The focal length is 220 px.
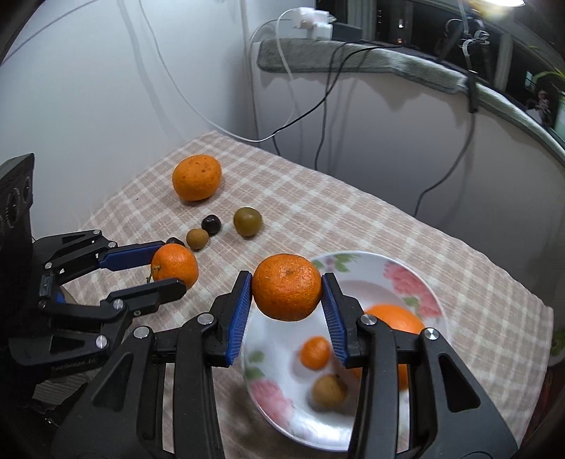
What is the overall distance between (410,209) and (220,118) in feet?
1.606

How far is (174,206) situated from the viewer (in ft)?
0.972

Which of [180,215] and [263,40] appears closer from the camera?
[180,215]

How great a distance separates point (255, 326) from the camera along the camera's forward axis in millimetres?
161

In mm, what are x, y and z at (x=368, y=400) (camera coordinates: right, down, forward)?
(23, 49, 42)

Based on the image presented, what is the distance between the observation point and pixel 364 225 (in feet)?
0.853

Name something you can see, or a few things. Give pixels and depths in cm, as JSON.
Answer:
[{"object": "brown fruit", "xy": [328, 390], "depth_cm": 12.4}, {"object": "flowered plate", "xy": [406, 275], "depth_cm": 17.9}, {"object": "small mandarin", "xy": [315, 352], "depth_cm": 14.8}]

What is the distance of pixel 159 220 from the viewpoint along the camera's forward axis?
278 mm

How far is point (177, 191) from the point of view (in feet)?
0.923

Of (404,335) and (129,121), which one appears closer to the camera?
(404,335)

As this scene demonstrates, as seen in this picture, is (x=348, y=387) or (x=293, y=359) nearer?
(x=348, y=387)

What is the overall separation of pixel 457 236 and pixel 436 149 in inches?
7.88

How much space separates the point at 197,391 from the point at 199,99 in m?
0.503

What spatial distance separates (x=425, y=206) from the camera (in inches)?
15.31

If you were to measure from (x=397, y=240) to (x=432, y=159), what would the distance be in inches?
8.20

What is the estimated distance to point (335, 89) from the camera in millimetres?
362

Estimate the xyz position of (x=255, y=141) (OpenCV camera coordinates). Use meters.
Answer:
(-0.083, -0.234, 0.586)

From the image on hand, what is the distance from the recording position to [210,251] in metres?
0.246
